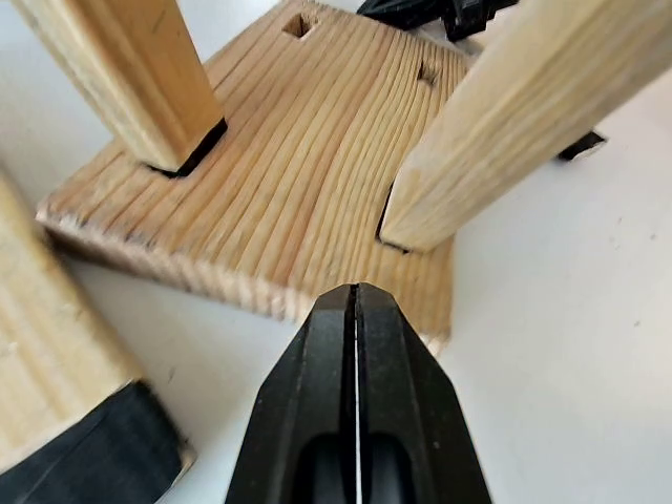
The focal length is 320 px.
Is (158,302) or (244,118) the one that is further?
(244,118)

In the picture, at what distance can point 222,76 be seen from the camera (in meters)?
0.159

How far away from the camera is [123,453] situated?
0.275ft

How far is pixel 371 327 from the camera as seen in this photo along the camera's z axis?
2.77 inches

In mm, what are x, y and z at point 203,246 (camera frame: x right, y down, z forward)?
(-50, -9, 111)

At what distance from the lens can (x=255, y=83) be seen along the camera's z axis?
0.531ft

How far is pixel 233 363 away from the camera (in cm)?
11.3

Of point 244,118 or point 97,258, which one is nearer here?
point 97,258

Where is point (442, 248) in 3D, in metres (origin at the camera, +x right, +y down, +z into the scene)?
(0.041, -0.011, 0.138)

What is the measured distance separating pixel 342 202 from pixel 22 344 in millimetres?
115

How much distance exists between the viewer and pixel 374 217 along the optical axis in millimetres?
137

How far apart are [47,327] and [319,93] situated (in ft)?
0.506

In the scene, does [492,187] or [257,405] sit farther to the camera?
[492,187]

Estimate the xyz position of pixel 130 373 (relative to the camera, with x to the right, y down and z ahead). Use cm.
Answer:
(-6.6, 3.1, 9.8)

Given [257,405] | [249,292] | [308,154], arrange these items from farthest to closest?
[308,154] → [249,292] → [257,405]

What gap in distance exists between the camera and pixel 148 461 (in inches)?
3.38

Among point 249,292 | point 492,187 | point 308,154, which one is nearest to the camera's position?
point 492,187

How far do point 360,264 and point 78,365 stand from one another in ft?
0.310

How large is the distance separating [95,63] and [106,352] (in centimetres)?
8.4

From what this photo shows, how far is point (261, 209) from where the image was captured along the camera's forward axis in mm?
125

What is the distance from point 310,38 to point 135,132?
0.456ft

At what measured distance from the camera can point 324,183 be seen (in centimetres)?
14.0

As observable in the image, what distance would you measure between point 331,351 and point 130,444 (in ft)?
0.214
